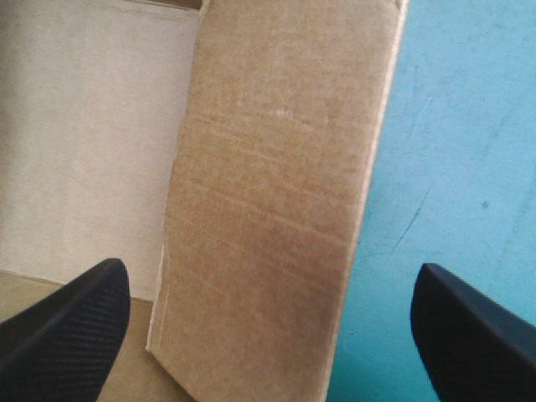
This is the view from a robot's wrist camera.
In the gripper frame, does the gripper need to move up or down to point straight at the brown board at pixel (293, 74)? Up.
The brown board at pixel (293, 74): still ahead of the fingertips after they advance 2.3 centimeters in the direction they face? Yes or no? Yes.
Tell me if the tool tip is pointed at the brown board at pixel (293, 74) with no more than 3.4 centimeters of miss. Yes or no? No.
